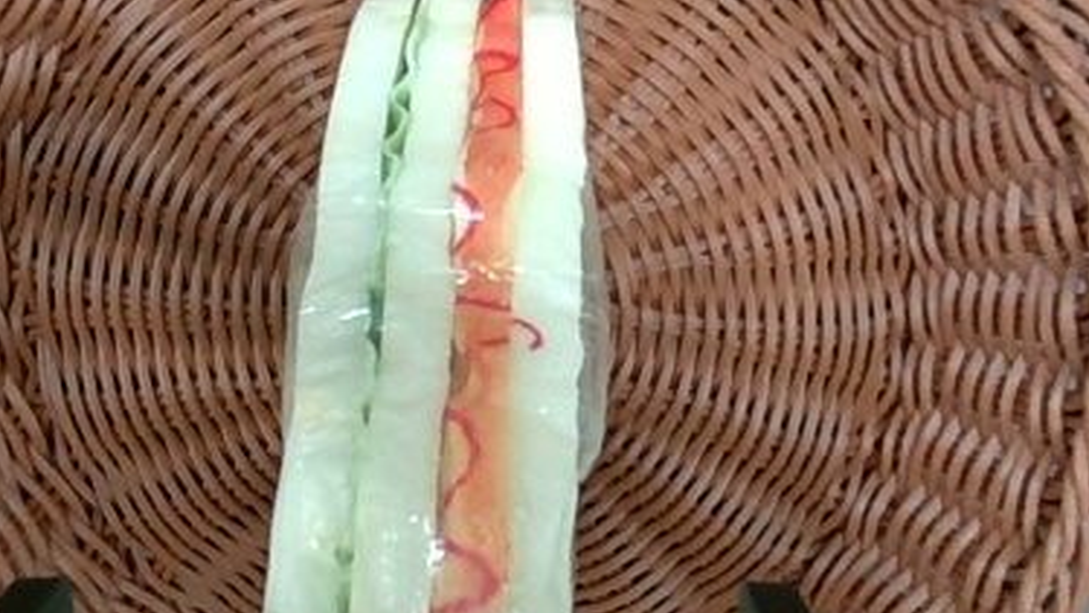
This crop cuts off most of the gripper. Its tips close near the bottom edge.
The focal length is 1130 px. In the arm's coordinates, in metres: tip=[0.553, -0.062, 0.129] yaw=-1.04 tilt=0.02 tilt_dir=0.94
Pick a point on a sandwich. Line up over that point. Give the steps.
Sandwich: pixel (434, 399)
Where the gripper would land: (416, 589)
Offset right in the image ≈ 0.002 m
Offset up in the image ≈ 0.022 m
Image right, in the arm's axes = (cos(yaw), sin(yaw)) = (cos(-1.04), sin(-1.04)) = (0.506, -0.862)
Image up, in the arm's axes = (-sin(yaw), cos(yaw)) = (0.862, 0.506)
Move = offset right × image right + offset up × image up = 0.002 × (0.506, -0.862) + 0.022 × (0.862, 0.506) = (0.020, 0.009) m
Goal = tip + move = (0.553, -0.062) + (0.020, 0.009) = (0.573, -0.053) m
Distance to move = √(0.020² + 0.009²) = 0.022 m
Lined up to begin with (within 0.02 m)? 0.022 ≥ 0.02, so no
